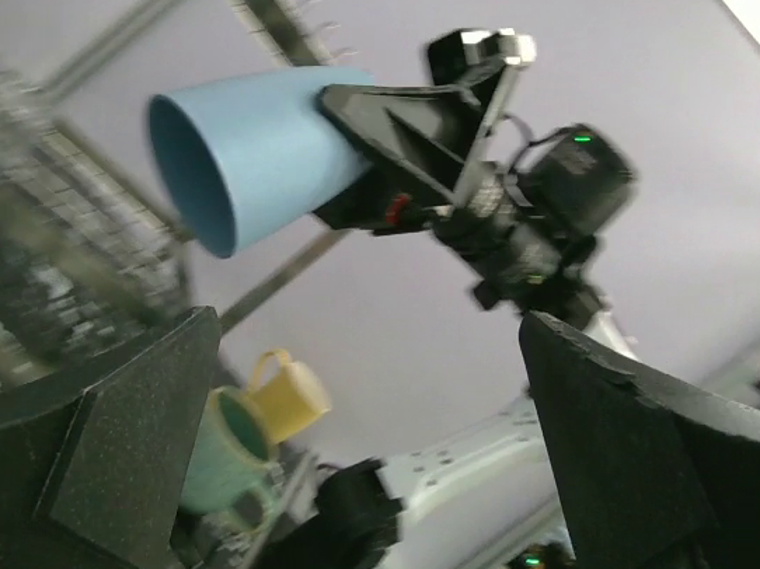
(1) Measuring in pixels up from the bottom edge of the photo, is the teal mug at x=236, y=454 at a greater height than the blue cup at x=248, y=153?
Solution: no
(2) Using clock directions with 12 straight ahead, is the teal mug at x=236, y=454 nearer 3 o'clock or 9 o'clock for someone behind the camera facing the same way?
Solution: 9 o'clock
(3) Suppose the gripper picks items starting from the bottom of the frame and working up. Which of the yellow mug at x=292, y=401 or the blue cup does it pick first?
Solution: the yellow mug
(4) If I flick the blue cup sideways toward whichever left-or-right border of the image is closest, does it go right or left?
Solution: left
